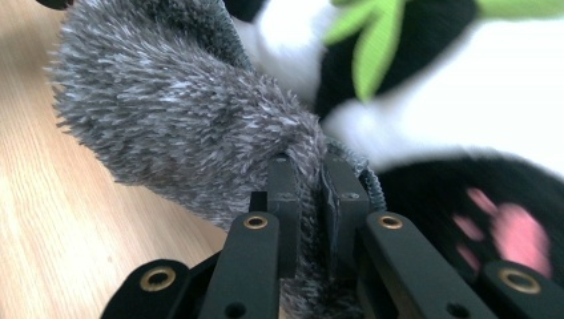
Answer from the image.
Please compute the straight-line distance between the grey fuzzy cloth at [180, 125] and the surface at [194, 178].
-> 2.2 cm
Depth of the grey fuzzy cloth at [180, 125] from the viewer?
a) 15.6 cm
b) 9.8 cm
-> b)
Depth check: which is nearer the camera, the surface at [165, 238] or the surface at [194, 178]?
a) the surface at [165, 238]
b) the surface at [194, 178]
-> b)
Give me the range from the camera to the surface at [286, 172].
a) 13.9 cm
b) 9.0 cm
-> b)
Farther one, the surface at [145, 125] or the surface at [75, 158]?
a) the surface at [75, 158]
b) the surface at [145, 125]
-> a)
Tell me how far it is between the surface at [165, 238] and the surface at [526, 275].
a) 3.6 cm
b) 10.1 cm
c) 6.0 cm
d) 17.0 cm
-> d)
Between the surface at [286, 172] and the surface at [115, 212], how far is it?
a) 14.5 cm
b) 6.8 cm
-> a)
